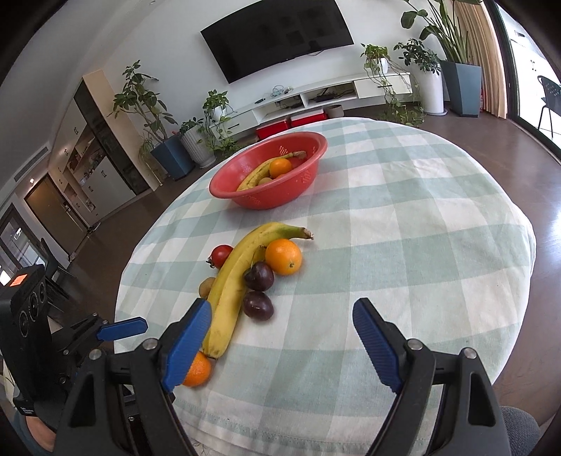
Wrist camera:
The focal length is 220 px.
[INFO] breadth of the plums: 2.8cm
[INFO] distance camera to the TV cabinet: 166.4cm
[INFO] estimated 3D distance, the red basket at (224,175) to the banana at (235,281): 22.2cm
